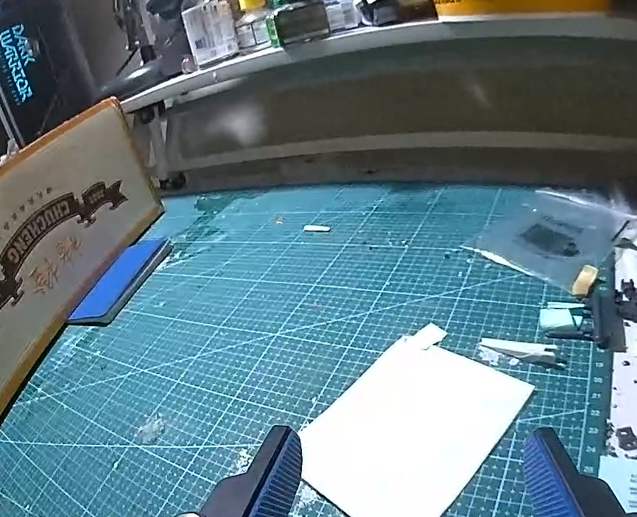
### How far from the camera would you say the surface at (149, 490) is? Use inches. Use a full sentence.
The depth of the surface at (149, 490) is 8.0 in.

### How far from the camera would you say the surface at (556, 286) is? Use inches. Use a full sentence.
The depth of the surface at (556, 286) is 9.3 in.

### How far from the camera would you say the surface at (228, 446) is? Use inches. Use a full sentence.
The depth of the surface at (228, 446) is 8.4 in.

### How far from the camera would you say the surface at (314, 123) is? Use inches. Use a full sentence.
The depth of the surface at (314, 123) is 19.4 in.

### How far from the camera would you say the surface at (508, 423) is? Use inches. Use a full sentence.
The depth of the surface at (508, 423) is 6.9 in.

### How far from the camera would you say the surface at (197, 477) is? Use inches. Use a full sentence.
The depth of the surface at (197, 477) is 7.9 in.

